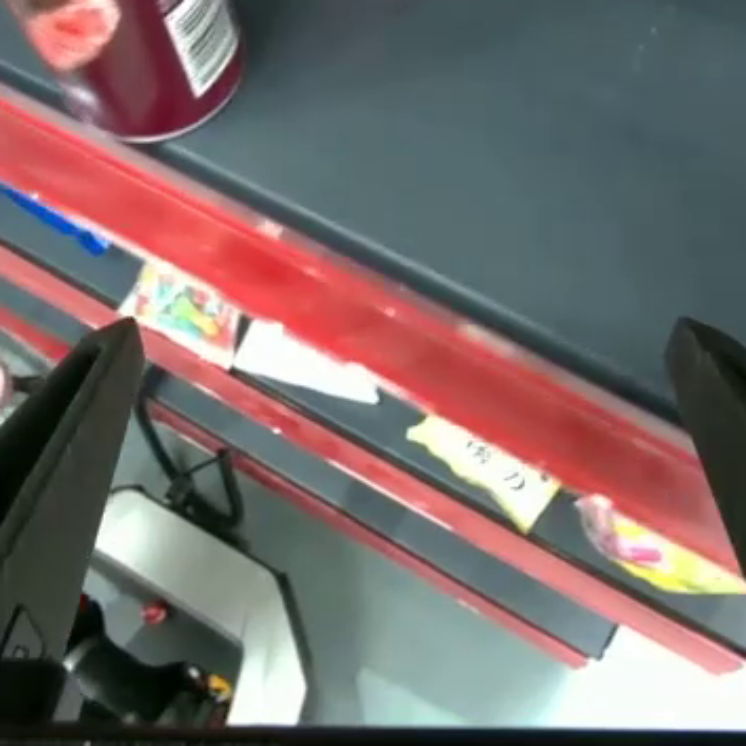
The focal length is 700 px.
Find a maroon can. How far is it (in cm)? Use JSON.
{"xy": [135, 47], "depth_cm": 20.0}
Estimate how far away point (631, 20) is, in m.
0.242
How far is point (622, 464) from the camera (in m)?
0.205
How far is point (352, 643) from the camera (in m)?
1.091
